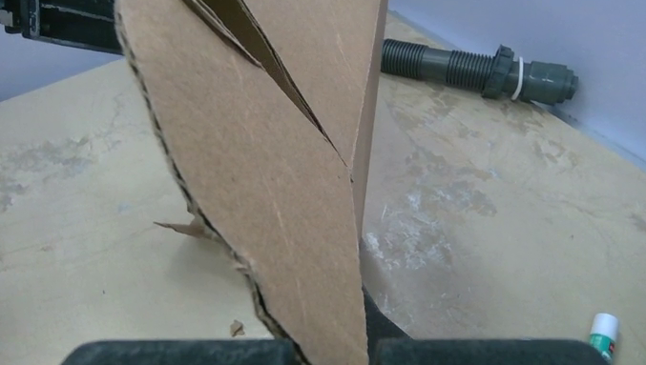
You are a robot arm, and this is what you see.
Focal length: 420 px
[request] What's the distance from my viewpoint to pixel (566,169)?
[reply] 468 millimetres
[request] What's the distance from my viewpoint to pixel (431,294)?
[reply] 386 millimetres
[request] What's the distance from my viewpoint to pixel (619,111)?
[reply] 487 millimetres
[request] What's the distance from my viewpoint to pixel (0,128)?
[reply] 632 millimetres
